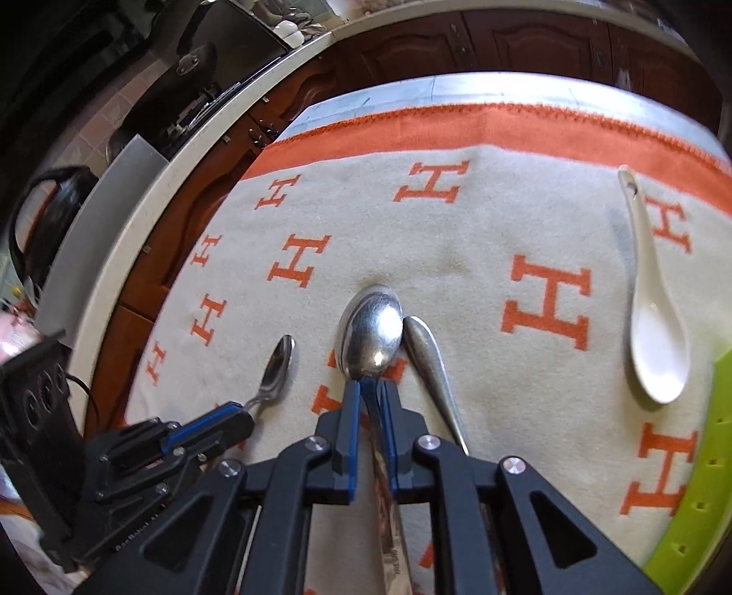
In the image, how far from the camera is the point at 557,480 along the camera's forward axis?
84 mm

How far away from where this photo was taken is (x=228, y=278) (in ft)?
0.792

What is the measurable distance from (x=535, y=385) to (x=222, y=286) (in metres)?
0.258

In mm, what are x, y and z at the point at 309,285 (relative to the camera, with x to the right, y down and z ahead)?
(-39, -20, 188)

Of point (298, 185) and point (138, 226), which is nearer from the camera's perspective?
point (298, 185)

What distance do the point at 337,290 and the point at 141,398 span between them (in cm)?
29.2

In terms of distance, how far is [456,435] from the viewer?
4.38 inches

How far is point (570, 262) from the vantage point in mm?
118

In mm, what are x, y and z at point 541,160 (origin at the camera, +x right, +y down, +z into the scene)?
(124, -110, 148)

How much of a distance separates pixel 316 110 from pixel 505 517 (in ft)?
1.694

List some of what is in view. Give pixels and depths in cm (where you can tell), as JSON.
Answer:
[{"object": "large steel spoon", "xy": [372, 334], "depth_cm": 13.8}, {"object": "green tray", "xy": [691, 481]}, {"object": "white ceramic spoon", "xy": [654, 321]}]

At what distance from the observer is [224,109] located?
339 mm

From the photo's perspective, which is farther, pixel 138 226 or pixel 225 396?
pixel 138 226

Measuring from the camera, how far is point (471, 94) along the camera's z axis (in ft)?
0.717

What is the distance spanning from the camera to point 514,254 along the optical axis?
13.4 centimetres

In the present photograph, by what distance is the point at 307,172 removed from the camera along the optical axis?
25.9 cm

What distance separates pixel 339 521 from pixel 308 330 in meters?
0.115

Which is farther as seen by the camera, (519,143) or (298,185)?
(298,185)
